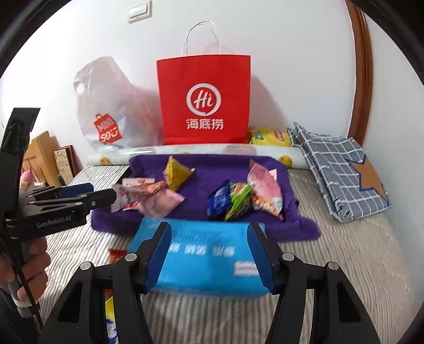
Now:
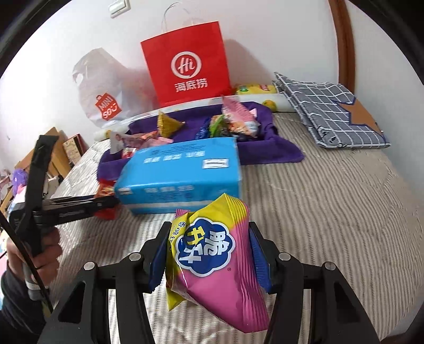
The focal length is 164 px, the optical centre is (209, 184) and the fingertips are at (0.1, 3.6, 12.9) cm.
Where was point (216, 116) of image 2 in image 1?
[241, 185]
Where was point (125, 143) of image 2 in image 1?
[129, 198]
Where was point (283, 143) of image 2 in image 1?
[306, 225]
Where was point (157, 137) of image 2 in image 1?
[165, 189]
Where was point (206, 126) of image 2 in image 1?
[226, 191]
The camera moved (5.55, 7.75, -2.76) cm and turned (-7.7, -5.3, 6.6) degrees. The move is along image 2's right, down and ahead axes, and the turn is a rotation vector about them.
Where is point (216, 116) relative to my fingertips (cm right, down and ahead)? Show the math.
Same point in image 1: (241, 185)
Lens distortion: too large to triangulate
Depth ≈ 26.0 cm
Right of the camera ≈ 1.2 cm
Down from the camera ≈ -11.4 cm
Offset = (right, down, depth) − fingertips = (1.2, -11.4, 26.0) − (0.1, 3.6, 12.9) = (1.1, -15.0, 13.1) cm
If I closed now, would that point be between the fingertips? no
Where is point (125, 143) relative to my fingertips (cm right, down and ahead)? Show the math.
Same point in image 1: (129, 198)
Lens distortion: too large to triangulate
Depth ≈ 26.4 cm
Right of the camera ≈ -15.2 cm
Down from the camera ≈ -7.5 cm
Offset = (right, down, depth) − fingertips = (-15.2, -7.5, 26.4) − (0.1, 3.6, 12.9) = (-15.3, -11.1, 13.5) cm
If I closed now, would that point be between the fingertips? no
